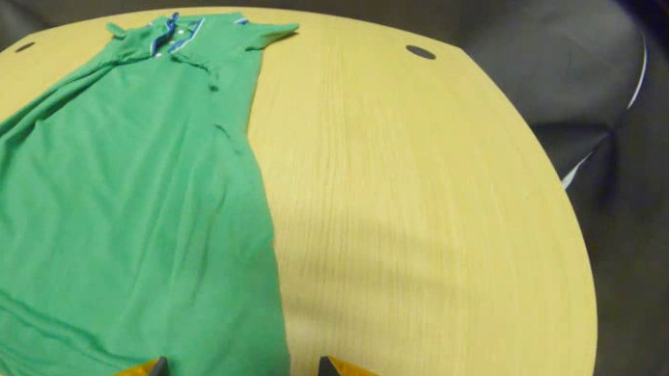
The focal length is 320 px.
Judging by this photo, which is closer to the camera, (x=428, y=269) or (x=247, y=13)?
(x=428, y=269)

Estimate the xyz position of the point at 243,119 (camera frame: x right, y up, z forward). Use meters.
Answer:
(-0.073, 0.068, 0.248)

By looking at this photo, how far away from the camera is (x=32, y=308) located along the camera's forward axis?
10.1cm

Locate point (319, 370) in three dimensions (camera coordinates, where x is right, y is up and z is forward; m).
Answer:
(-0.002, -0.103, 0.131)

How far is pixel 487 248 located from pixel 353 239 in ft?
0.38

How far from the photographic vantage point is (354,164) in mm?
245

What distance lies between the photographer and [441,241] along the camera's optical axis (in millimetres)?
216

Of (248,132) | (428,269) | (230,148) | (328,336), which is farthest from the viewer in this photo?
(248,132)

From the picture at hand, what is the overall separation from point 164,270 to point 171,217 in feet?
0.13

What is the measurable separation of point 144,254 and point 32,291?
0.09 m

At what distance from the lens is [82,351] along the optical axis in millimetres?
100

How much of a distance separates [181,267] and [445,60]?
0.56 metres

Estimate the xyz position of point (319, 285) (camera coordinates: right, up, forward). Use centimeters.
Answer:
(-0.7, -6.4, 17.1)

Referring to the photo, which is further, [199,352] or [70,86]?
[70,86]

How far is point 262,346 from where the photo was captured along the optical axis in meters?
0.14

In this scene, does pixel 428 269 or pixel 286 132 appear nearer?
pixel 428 269

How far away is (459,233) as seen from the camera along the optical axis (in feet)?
0.74

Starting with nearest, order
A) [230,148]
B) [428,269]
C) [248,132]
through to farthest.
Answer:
[428,269]
[230,148]
[248,132]

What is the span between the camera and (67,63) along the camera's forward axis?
29.8 centimetres

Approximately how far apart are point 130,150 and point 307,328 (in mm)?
198

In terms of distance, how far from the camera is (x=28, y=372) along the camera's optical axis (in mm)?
74

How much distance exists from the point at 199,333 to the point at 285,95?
0.25 m

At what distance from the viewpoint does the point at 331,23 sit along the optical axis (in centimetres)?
50.7
